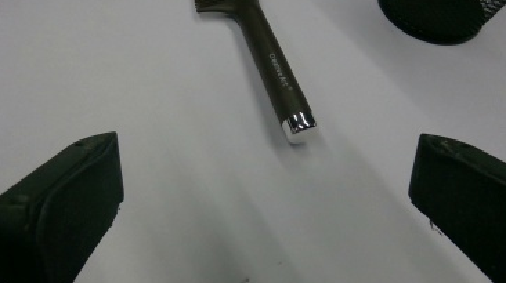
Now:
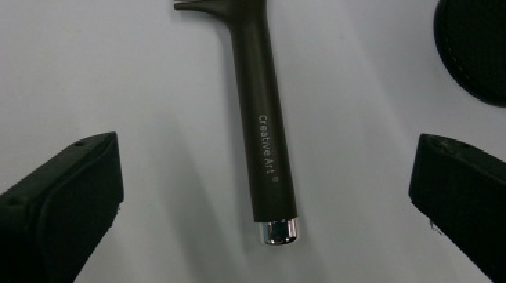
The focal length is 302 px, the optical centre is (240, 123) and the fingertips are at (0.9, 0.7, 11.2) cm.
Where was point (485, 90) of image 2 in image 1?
[436, 34]
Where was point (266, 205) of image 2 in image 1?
[285, 107]
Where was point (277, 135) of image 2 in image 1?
[284, 64]
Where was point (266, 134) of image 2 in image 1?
[276, 64]
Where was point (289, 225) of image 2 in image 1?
[306, 117]
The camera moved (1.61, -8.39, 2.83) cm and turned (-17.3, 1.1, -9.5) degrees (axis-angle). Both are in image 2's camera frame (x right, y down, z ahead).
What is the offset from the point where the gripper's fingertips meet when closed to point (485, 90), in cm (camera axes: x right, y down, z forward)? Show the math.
Same point in image 1: (436, 34)
Lens distortion: small
Without the rotation = (436, 34) rotated by (17.3, -1.1, 9.5) degrees = (474, -36)
Disparity in y = -36 - 90 = -126 px
Pixels from centre = -36 - 123 = -159 px
Depth = (focal length · move down - pixels from centre · move ahead) / disparity = (302 · (-8.39) - (-159) · 2.83) / (-126) = (-2533.78 - (-449.97)) / (-126) = -2083.81 / (-126) = 16.5 cm
Right of the camera ≈ 13.6 cm
Down from the camera ≈ -1.8 cm
Offset = (right, down, depth) - fingertips = (13.6, -1.8, 16.5) - (0.9, 0.7, 11.2) = (12.7, -2.5, 5.3) cm
Between the fingers? no
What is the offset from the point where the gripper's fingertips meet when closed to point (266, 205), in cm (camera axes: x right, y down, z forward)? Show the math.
Same point in image 1: (285, 107)
Lens distortion: small
Without the rotation = (285, 107) rotated by (17.3, -1.1, 9.5) degrees = (292, 20)
Disparity in y = 20 - 205 = -185 px
Pixels from centre = 20 - 123 = -103 px
Depth = (focal length · move down - pixels from centre · move ahead) / disparity = (302 · (-8.39) - (-103) · 2.83) / (-185) = (-2533.78 - (-291.49)) / (-185) = -2242.29 / (-185) = 12.1 cm
Right of the camera = (x - centre x) · depth / focal length = (266 - 240) · 12.1 / 302 = 1.0 cm
Down from the camera = (y - centre y) · depth / focal length = (205 - 123) · 12.1 / 302 = 3.3 cm
Offset = (right, down, depth) - fingertips = (1.0, 3.3, 12.1) - (0.9, 0.7, 11.2) = (0.1, 2.6, 0.9) cm
Between the fingers? no
